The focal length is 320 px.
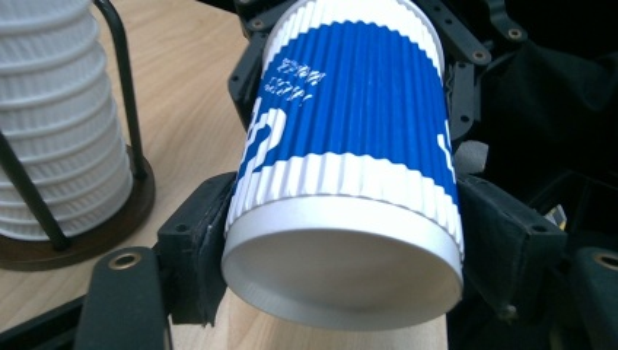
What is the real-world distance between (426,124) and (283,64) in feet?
0.130

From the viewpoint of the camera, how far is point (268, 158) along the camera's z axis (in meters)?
0.069

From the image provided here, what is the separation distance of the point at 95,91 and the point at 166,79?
0.202 m

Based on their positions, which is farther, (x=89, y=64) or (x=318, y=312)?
(x=89, y=64)

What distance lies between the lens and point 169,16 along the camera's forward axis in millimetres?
447

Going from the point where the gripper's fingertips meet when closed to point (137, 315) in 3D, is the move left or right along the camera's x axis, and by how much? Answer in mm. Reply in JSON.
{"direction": "left", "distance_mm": 37}

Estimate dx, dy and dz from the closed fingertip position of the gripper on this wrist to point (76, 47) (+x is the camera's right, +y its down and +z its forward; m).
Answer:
(-0.109, -0.062, 0.020)

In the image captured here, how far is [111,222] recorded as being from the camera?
197mm

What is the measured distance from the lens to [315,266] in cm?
6.7

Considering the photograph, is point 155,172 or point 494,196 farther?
point 155,172

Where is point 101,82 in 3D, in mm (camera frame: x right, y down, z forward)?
(-103, -46, 156)

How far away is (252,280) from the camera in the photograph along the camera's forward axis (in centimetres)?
7.6

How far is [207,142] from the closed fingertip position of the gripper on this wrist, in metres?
0.203

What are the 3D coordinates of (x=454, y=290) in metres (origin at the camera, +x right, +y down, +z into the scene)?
(0.031, 0.025, 0.067)

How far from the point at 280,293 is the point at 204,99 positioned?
0.955 feet

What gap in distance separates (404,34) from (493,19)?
82 millimetres

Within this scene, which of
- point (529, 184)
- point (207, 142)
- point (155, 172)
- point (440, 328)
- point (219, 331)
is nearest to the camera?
point (219, 331)

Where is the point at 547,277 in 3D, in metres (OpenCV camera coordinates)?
(0.050, 0.022, 0.066)

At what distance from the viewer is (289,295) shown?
80 millimetres

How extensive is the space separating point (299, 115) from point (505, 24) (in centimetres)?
12.3

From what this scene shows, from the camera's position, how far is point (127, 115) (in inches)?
7.41

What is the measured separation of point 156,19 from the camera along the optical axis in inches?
16.95

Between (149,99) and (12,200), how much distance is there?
177 mm

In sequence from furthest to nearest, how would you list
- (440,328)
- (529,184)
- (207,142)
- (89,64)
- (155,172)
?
1. (529,184)
2. (207,142)
3. (155,172)
4. (440,328)
5. (89,64)

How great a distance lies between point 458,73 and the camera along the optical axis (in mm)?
127

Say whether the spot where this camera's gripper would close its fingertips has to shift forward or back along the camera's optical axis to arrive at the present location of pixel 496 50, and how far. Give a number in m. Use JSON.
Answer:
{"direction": "forward", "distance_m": 0.027}
